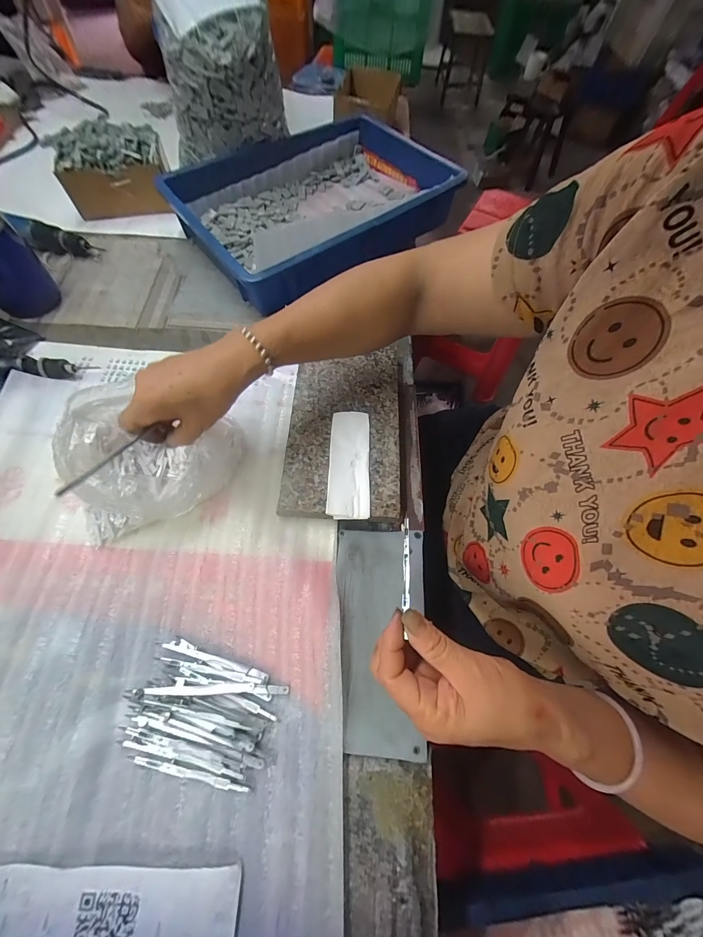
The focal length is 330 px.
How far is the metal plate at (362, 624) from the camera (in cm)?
32.6
